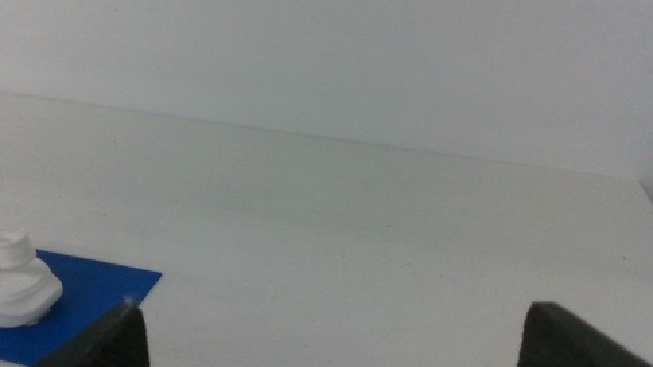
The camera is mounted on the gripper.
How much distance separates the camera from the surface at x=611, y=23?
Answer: Depth: 571 mm.
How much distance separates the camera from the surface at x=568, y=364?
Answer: Depth: 100 mm.
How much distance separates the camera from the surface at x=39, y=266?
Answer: Depth: 355 mm.
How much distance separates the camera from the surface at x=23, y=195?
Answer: Depth: 492 mm.
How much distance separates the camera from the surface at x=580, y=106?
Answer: Depth: 607 mm.
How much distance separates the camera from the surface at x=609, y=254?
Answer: Depth: 496 mm.
